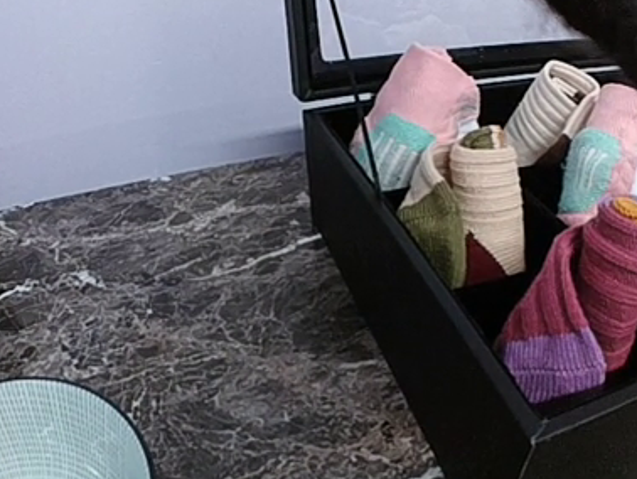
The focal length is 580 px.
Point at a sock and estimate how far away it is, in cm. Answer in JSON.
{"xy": [428, 96], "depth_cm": 27.8}
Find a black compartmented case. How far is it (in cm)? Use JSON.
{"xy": [508, 454], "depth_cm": 15.3}
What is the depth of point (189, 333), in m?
0.294
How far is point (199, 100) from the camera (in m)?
0.453
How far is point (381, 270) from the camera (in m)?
0.249
